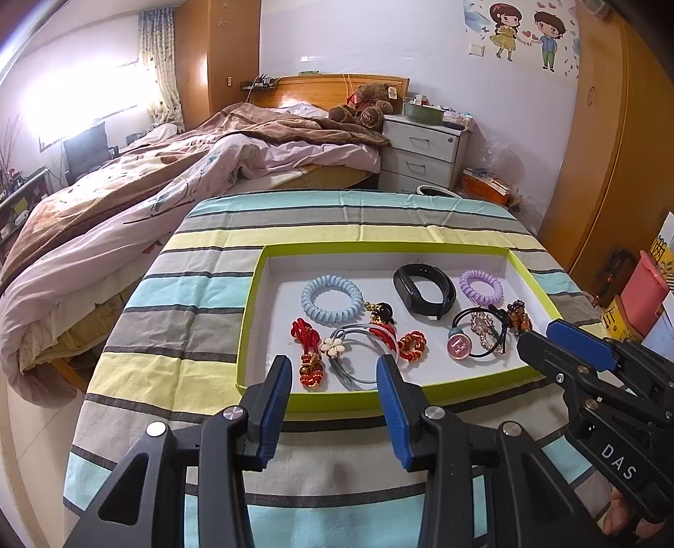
Given point column 394, row 89 and the unmade bed at column 166, row 173, the farther one from the lens is point column 394, row 89.
The depth at the table at column 339, row 215 is 37 centimeters.
Between the pink disc at column 459, row 345 and the white nightstand at column 421, row 155, the one that lies farther from the camera is the white nightstand.
Along the camera's viewing axis, point column 460, row 435 is 6 centimeters out.
